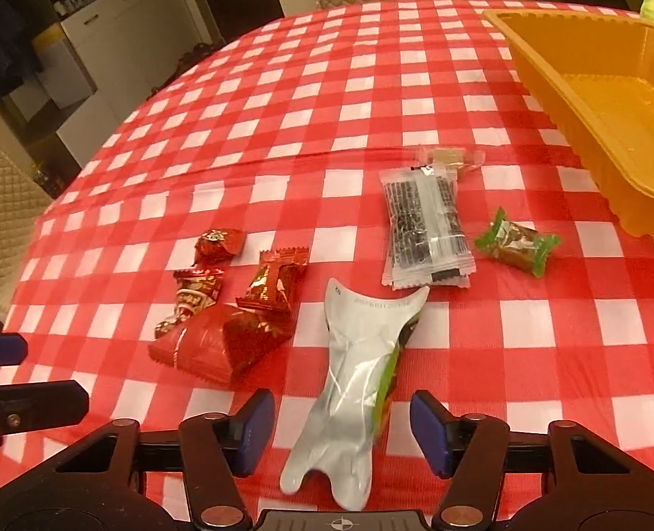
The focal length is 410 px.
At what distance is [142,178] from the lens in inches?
14.89

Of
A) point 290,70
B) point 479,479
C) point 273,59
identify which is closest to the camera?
point 479,479

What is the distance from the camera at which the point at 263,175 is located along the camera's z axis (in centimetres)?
31.2

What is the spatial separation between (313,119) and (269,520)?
0.350m

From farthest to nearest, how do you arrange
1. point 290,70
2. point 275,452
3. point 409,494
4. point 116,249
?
point 290,70 → point 116,249 → point 275,452 → point 409,494

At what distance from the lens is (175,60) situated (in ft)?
8.372

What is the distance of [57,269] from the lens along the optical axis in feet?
1.077

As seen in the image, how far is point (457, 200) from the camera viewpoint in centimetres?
25.2

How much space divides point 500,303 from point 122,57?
263.1 centimetres

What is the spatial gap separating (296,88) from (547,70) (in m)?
0.266

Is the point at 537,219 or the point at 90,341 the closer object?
the point at 537,219

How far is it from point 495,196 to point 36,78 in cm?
259.8

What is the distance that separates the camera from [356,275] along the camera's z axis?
23.6 cm

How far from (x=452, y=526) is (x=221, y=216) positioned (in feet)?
0.912

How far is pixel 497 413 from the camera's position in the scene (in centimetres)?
16.7

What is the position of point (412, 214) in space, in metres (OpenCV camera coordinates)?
(0.048, -0.029, 0.228)

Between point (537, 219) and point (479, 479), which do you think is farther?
point (537, 219)

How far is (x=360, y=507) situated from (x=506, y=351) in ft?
0.338

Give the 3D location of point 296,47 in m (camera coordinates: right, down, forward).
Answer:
(-0.044, -0.299, 0.501)

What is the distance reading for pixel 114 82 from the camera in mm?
2021

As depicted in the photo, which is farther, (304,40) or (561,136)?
(304,40)

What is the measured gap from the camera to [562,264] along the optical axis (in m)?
0.206

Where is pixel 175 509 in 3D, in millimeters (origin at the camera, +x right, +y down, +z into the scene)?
(-79, 122, 169)
